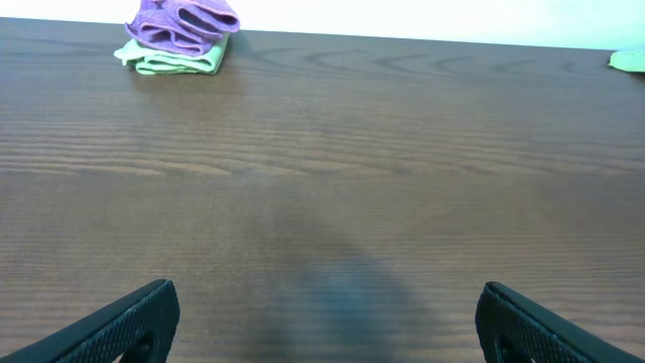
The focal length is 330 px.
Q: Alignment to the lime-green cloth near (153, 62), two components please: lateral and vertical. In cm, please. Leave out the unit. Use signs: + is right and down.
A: [-22.0, -2.7]
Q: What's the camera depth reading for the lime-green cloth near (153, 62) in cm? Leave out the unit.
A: 41.7
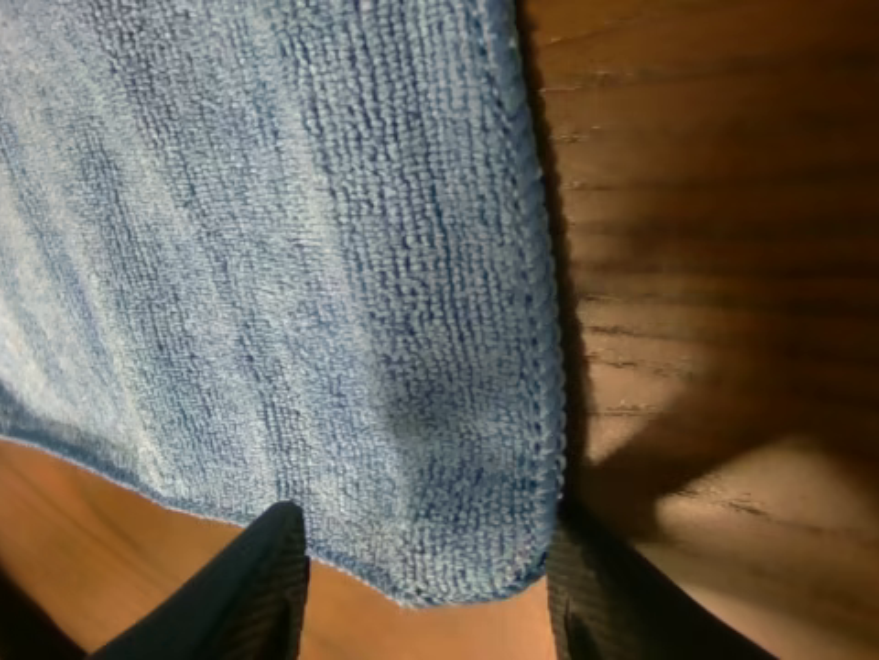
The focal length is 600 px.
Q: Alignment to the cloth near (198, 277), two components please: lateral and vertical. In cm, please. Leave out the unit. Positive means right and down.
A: [-4.6, -3.0]
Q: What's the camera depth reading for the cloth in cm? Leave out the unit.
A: 12.0
